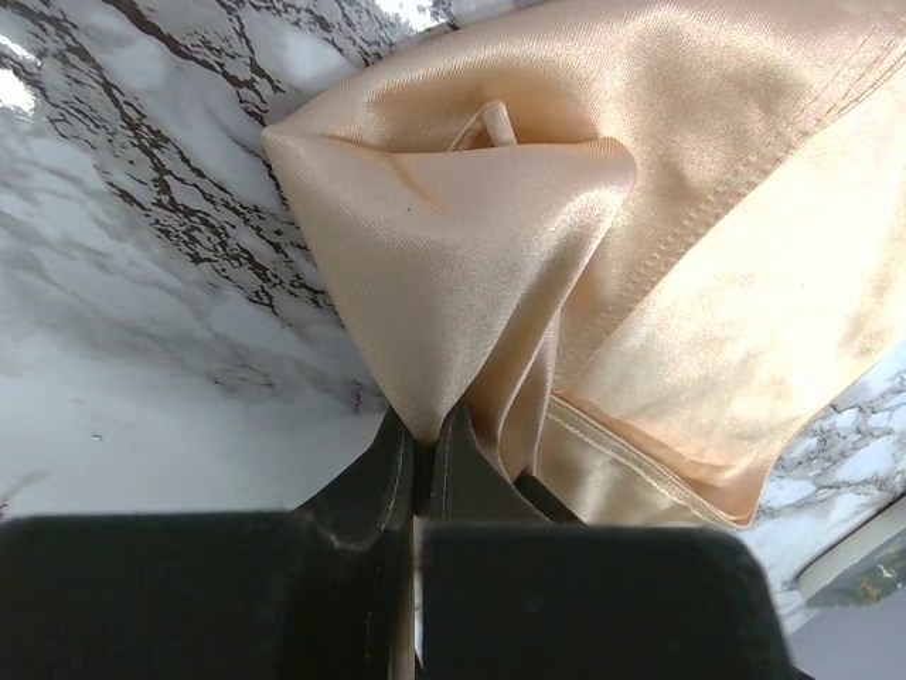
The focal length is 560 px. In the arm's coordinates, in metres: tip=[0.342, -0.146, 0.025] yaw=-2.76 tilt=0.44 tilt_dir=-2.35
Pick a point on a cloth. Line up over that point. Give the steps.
Cloth: pixel (609, 223)
Going straight down, the gripper lands at: (423, 398)
Gap right in the picture ≈ 0.039 m
Gap up in the picture ≈ 0.053 m
Picture right, in the arm's axes = (cos(yaw), sin(yaw)) = (cos(-2.76), sin(-2.76)) = (-0.928, -0.372)
Picture up, in the arm's axes = (-sin(yaw), cos(yaw)) = (0.372, -0.928)
Move = gap right · picture right + gap up · picture up = 0.039 · (-0.928, -0.372) + 0.053 · (0.372, -0.928) = (-0.016, -0.064) m
Target = tip + move = (0.342, -0.146) + (-0.016, -0.064) = (0.326, -0.210) m
Distance to move = √((-0.016)² + (-0.064)²) = 0.066 m
Lined up already (within 0.02 m)? 0.066 ≥ 0.02, so no
